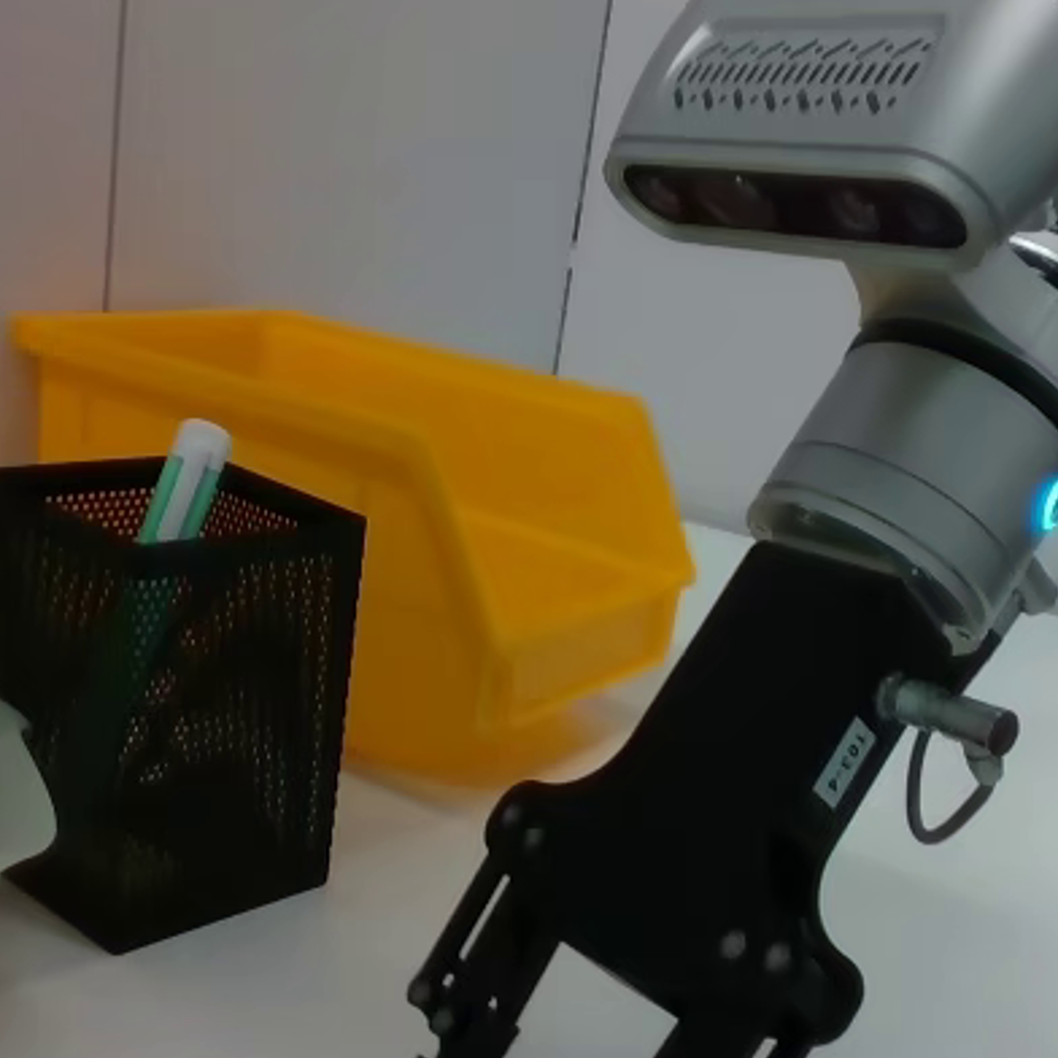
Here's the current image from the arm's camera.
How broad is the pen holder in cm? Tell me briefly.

Somewhere near 8.7 cm.

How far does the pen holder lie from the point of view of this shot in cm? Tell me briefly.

Depth: 40.7 cm.

